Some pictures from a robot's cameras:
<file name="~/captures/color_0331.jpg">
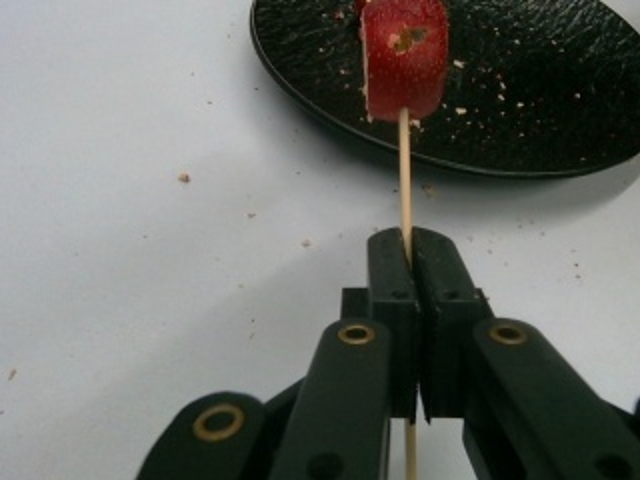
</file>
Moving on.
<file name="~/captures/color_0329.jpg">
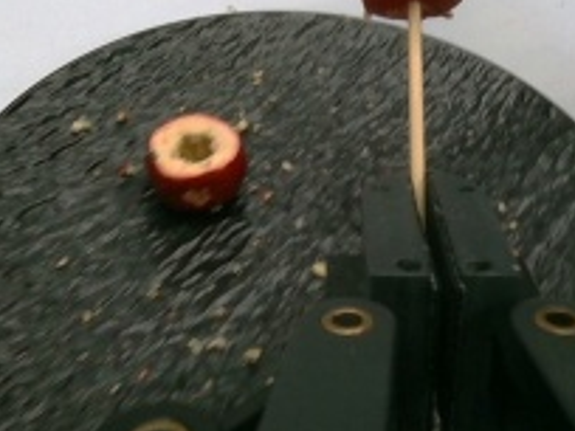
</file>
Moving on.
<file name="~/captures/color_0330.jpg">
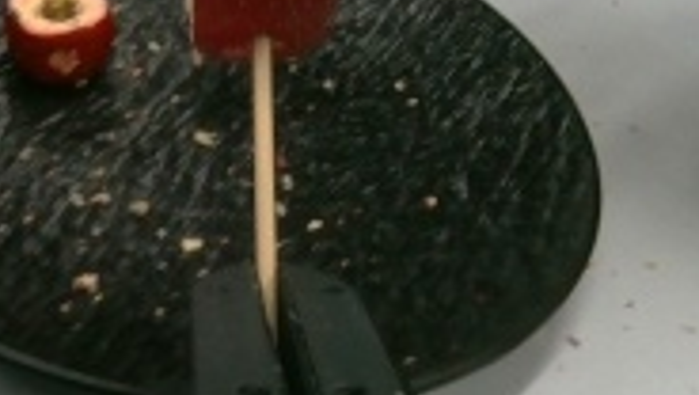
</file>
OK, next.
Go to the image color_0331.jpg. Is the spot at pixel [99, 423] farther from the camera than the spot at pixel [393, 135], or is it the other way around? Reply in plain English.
The spot at pixel [393, 135] lies farther out.
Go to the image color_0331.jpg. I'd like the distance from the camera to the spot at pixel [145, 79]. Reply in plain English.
About 21.1 centimeters.
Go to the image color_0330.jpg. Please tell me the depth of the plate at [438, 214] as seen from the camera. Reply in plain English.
Around 21.7 centimeters.
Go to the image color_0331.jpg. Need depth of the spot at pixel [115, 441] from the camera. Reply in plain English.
The spot at pixel [115, 441] sits about 12.1 centimeters away.
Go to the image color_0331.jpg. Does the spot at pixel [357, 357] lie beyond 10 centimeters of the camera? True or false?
False
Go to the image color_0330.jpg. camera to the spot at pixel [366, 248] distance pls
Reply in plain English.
The camera is 20.4 centimeters from the spot at pixel [366, 248].
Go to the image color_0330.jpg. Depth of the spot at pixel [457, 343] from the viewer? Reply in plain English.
Roughly 17.5 centimeters from the viewpoint.
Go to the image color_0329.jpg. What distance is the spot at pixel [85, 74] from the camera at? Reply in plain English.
21.3 centimeters or so.
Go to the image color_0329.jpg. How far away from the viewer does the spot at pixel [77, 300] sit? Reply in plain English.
That's 16.6 centimeters.
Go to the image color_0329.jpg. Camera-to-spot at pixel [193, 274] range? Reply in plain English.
The spot at pixel [193, 274] sits about 17.8 centimeters away.
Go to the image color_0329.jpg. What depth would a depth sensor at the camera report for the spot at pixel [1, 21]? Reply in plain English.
Close to 26.5 centimeters.
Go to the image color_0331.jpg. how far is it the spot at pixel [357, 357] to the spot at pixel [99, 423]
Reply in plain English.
approx 9.3 centimeters
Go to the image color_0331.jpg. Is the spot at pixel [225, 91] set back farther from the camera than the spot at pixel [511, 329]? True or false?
True
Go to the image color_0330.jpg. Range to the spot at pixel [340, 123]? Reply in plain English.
The camera is 24.1 centimeters from the spot at pixel [340, 123].
